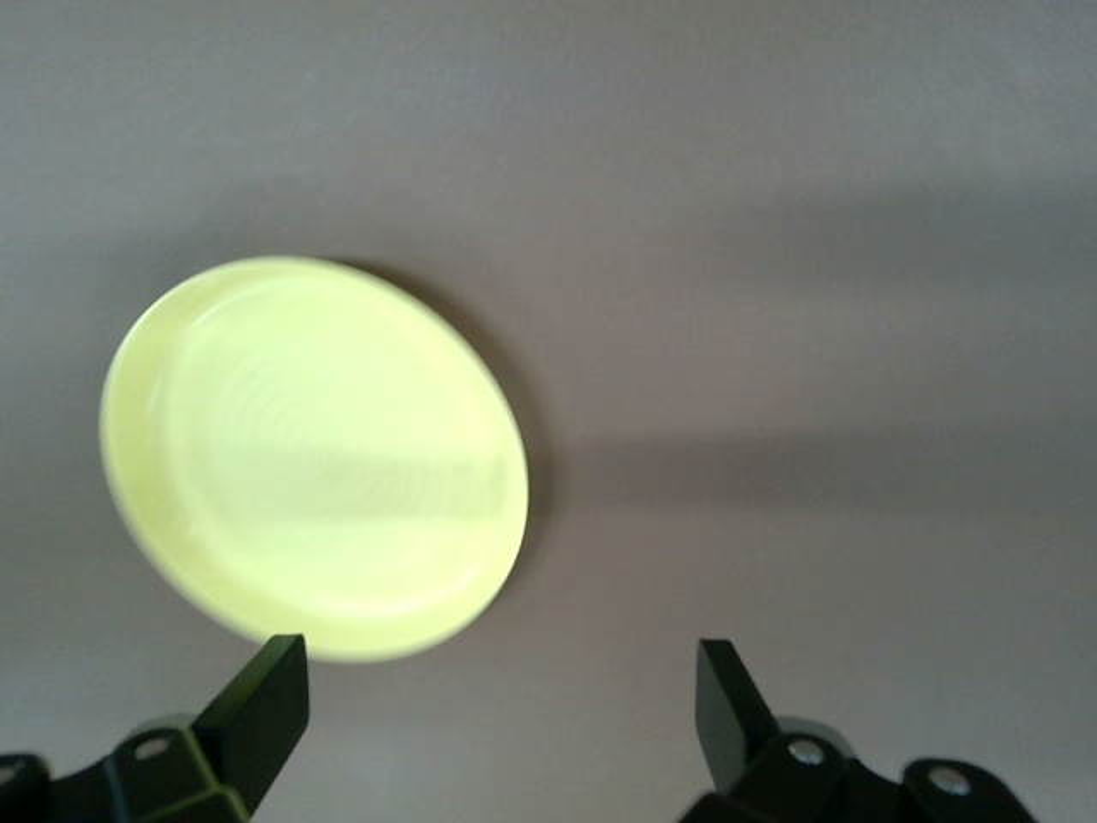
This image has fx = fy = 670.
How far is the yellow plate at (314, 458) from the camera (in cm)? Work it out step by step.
True size ≈ 18.5 cm
Edges: (129, 334), (502, 583)
Apparent size = sqrt((502 - 129)^2 + (583 - 334)^2) = 448 px
Distance from the camera = focal length * true size / apparent size = 670 * 18.5 / 448 = 27.7 cm
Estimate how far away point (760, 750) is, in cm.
11.0
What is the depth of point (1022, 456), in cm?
25.6
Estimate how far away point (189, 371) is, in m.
0.279
